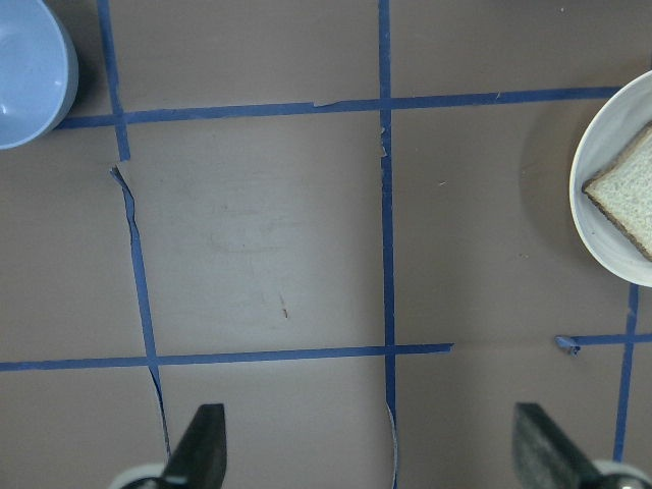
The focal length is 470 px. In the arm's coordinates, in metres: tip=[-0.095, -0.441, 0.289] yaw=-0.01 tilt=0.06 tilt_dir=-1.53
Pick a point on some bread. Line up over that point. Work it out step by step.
Bread: pixel (621, 188)
Where the gripper would land: (342, 252)
Gap right in the picture ≈ 0.248 m
Gap up in the picture ≈ 0.056 m
Picture right, in the arm's axes = (cos(yaw), sin(yaw)) = (cos(-0.01), sin(-0.01)) = (1.000, -0.010)
Picture up, in the arm's axes = (-sin(yaw), cos(yaw)) = (0.010, 1.000)
Move = gap right × picture right + gap up × picture up = 0.248 × (1.000, -0.010) + 0.056 × (0.010, 1.000) = (0.249, 0.054) m
Target = tip + move = (-0.095, -0.441) + (0.249, 0.054) = (0.154, -0.387) m
Distance to move = √(0.249² + 0.054²) = 0.255 m
Lined up before moving (within 0.02 m)? 0.255 ≥ 0.02, so no
